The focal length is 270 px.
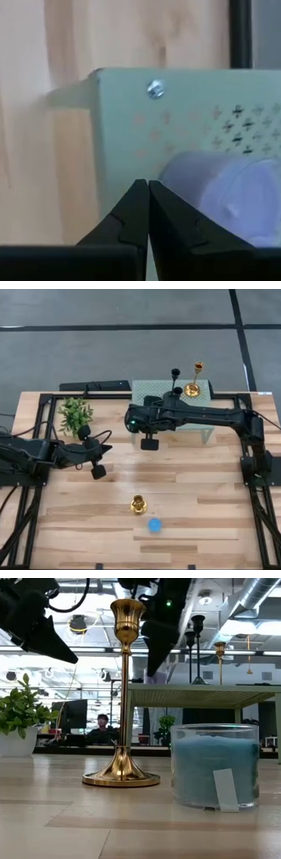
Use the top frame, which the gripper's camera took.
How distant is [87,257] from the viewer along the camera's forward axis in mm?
35

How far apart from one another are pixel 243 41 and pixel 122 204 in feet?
1.07

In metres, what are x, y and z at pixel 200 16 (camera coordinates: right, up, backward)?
(0.071, 0.148, -0.332)

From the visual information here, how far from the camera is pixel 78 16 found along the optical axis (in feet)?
0.86

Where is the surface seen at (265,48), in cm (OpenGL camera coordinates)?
(16.5, 12.2, -37.3)

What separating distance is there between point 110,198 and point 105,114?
0.04 metres

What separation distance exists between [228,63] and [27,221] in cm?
29.9

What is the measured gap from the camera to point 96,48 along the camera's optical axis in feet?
0.89

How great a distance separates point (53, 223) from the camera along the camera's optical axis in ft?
0.85

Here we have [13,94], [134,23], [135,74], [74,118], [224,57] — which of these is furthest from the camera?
[224,57]

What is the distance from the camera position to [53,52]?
253 millimetres

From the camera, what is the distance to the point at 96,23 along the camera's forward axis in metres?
0.27

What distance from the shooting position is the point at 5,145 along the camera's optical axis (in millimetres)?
236

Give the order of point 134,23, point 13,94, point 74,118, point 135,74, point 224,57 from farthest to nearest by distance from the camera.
1. point 224,57
2. point 134,23
3. point 74,118
4. point 13,94
5. point 135,74

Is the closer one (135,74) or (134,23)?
(135,74)

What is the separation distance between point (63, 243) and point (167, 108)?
0.649ft

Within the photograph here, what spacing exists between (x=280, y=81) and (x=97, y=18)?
0.18 metres

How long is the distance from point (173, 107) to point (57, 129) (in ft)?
0.51

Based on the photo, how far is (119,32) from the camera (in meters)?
0.28

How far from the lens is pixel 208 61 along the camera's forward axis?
0.34m

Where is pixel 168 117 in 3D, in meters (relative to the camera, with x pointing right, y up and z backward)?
(0.013, 0.011, -0.134)

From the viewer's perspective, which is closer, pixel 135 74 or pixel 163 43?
pixel 135 74

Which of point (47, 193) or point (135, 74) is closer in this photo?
point (135, 74)
